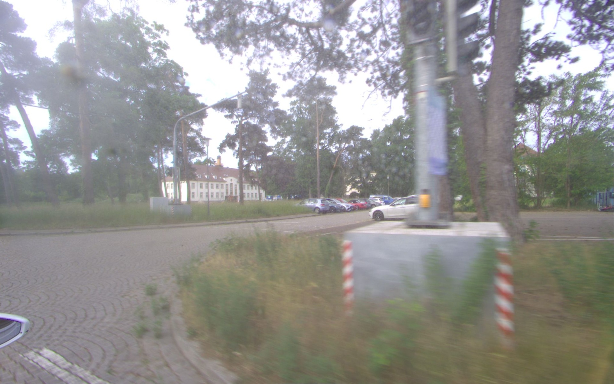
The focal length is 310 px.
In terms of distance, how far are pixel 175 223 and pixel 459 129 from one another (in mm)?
17479

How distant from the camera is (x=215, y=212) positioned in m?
22.3

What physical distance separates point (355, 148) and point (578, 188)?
57110 mm

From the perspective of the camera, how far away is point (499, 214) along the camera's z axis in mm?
6282

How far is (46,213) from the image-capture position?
58.1 feet

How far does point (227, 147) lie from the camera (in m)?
37.9

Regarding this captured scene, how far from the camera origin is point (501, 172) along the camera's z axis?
6.30 meters

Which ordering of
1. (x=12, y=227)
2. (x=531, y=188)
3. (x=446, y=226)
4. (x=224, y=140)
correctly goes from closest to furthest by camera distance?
(x=446, y=226), (x=12, y=227), (x=531, y=188), (x=224, y=140)

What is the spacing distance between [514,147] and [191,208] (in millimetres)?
18798

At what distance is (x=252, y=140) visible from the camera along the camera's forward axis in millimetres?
33454

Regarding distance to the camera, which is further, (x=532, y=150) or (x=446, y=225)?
(x=532, y=150)

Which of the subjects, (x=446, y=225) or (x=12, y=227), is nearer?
(x=446, y=225)

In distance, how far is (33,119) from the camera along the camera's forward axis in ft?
79.2

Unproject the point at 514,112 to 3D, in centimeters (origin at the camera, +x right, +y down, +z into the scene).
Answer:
(431, -171, 655)

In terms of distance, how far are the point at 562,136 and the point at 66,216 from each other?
120ft

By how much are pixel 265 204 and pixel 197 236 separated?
13133mm

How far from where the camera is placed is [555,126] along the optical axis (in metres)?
21.1

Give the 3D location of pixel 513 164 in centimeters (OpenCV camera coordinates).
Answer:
(424, -66, 645)

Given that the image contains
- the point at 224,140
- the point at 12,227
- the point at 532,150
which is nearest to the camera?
the point at 12,227

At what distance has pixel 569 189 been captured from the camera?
23064 millimetres

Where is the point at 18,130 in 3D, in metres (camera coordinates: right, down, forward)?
(-42.80, -9.64, 46.53)

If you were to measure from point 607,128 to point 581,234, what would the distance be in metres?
16.3

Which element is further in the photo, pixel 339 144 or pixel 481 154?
pixel 339 144
